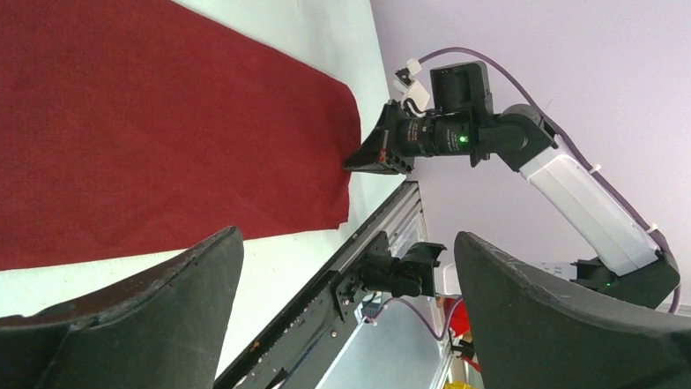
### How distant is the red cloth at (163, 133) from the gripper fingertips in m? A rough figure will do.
0.30

